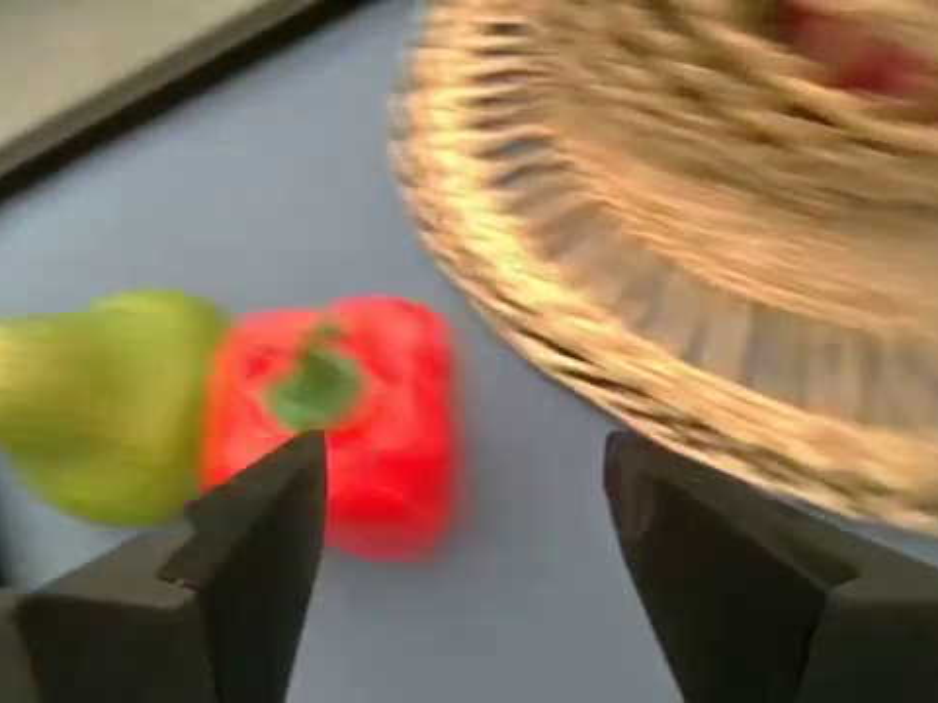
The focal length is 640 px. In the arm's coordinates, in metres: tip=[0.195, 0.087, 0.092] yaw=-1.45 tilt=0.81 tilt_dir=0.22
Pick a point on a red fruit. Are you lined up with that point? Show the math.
Red fruit: pixel (341, 414)
Going straight down, the gripper lands at: (477, 560)
Offset right in the image ~ -0.029 m
Offset up in the image ~ 0.024 m
Image right, in the arm's axes = (cos(yaw), sin(yaw)) = (cos(-1.45), sin(-1.45)) = (0.121, -0.993)
Image up, in the arm's axes = (-sin(yaw), cos(yaw)) = (0.993, 0.121)
Move = offset right * image right + offset up * image up = -0.029 * (0.121, -0.993) + 0.024 * (0.993, 0.121) = (0.020, 0.032) m
Goal = tip + move = (0.195, 0.087) + (0.020, 0.032) = (0.215, 0.119) m
Distance to move = sqrt(0.020**2 + 0.032**2) = 0.038 m
Lined up (within 0.02 m)? 0.038 >= 0.02, so no
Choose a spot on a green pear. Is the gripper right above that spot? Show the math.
Green pear: pixel (90, 399)
Going straight down, the gripper lands at: (477, 560)
Offset right in the image ~ -0.106 m
Offset up in the image ~ 0.038 m
Image right, in the arm's axes = (cos(yaw), sin(yaw)) = (cos(-1.45), sin(-1.45)) = (0.121, -0.993)
Image up, in the arm's axes = (-sin(yaw), cos(yaw)) = (0.993, 0.121)
Move = offset right * image right + offset up * image up = -0.106 * (0.121, -0.993) + 0.038 * (0.993, 0.121) = (0.025, 0.110) m
Goal = tip + move = (0.195, 0.087) + (0.025, 0.110) = (0.220, 0.197) m
Distance to move = sqrt(0.025**2 + 0.110**2) = 0.113 m
Lined up (within 0.02 m)? 0.113 >= 0.02, so no
